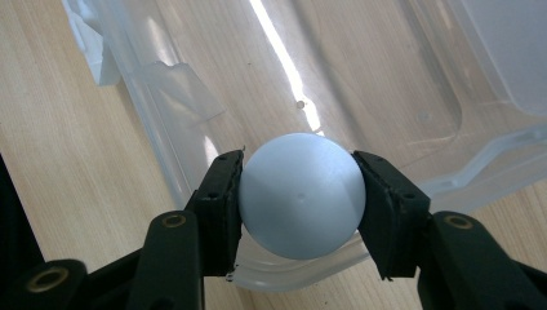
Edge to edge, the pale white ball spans thirty-nine millimetres.
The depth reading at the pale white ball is eighty-three millimetres.
